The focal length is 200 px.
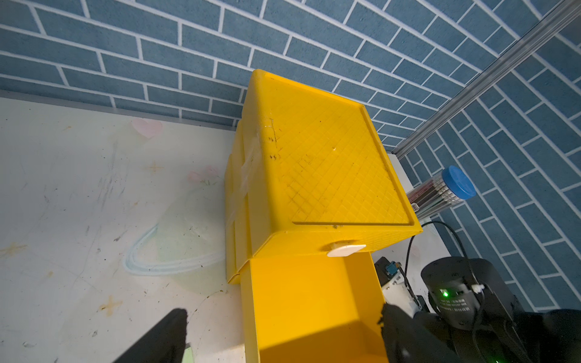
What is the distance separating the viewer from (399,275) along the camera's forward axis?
13.83 inches

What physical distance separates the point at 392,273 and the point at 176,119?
526 millimetres

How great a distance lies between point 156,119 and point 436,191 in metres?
0.605

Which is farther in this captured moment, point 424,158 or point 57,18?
point 424,158

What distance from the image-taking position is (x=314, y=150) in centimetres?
22.8

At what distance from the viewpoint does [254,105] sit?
0.768 ft

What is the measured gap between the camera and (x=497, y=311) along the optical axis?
211mm

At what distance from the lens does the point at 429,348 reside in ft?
0.216

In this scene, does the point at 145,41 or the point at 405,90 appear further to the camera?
the point at 405,90

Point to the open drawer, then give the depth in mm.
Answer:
[302,302], 298 mm

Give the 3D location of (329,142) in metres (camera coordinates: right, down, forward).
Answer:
(0.056, -0.059, 0.248)

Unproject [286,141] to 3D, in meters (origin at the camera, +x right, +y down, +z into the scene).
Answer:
(0.002, -0.053, 0.217)

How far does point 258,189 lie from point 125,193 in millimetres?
274

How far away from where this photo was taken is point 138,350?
6.9cm

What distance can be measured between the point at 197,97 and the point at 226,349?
45.1 centimetres

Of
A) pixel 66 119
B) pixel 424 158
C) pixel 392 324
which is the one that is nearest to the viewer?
pixel 392 324

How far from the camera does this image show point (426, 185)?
0.437 metres

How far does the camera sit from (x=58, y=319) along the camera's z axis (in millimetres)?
243
